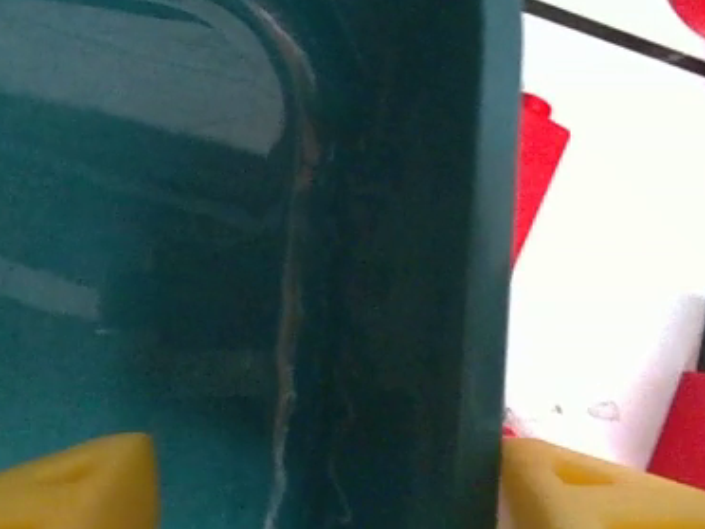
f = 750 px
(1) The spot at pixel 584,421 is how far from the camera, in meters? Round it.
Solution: Somewhere near 0.16 m.
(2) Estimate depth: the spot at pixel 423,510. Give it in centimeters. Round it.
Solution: Maybe 9 cm.
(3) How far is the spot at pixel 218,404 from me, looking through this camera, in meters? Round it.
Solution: I'd say 0.14 m.
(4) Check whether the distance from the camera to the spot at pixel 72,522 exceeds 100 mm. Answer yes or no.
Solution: no
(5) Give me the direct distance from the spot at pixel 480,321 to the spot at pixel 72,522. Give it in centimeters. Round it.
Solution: Approximately 5 cm.
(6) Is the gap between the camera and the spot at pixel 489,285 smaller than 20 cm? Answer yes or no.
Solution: yes
